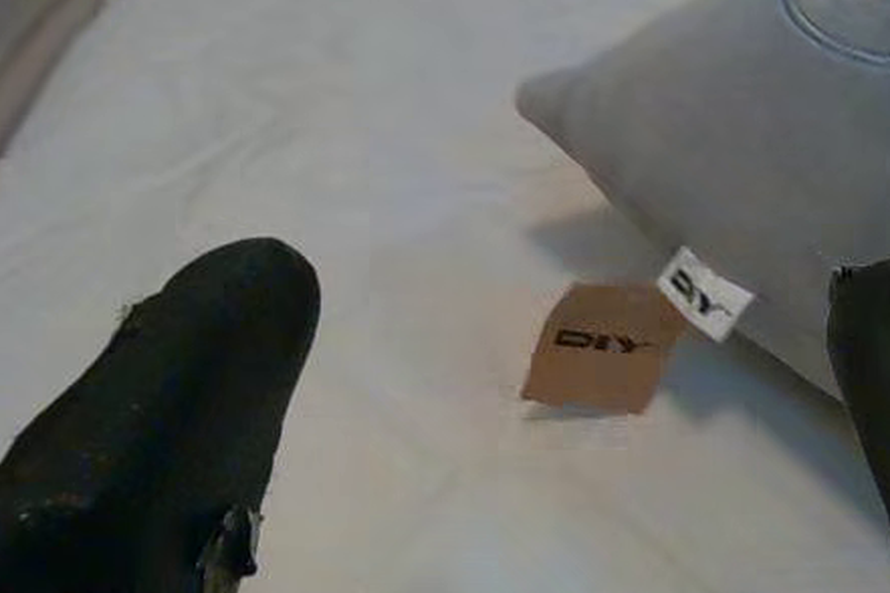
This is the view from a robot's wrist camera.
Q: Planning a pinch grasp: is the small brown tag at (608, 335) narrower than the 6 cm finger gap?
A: Yep.
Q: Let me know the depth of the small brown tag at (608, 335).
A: 9.8 in, roughly.
